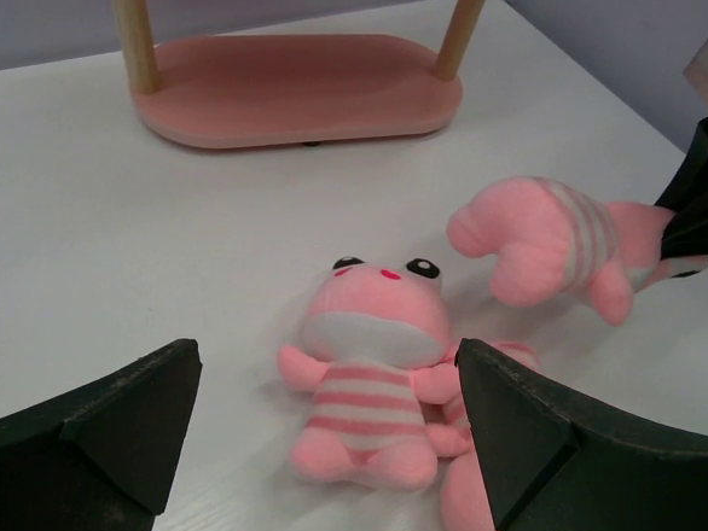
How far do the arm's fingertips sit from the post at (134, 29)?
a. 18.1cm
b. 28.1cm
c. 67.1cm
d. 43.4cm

d. 43.4cm

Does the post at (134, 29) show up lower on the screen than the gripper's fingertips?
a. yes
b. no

b. no

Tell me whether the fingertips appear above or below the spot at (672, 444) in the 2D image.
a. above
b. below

a. above

